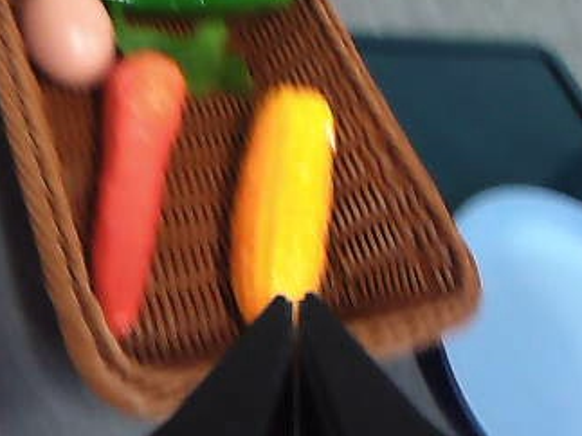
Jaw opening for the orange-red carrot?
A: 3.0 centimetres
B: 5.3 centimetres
A: 3.0 centimetres
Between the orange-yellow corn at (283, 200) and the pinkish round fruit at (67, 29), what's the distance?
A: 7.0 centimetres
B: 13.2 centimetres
B: 13.2 centimetres
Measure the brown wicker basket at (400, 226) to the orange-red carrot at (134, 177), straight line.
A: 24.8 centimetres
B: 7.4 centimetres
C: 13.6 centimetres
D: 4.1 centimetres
C: 13.6 centimetres
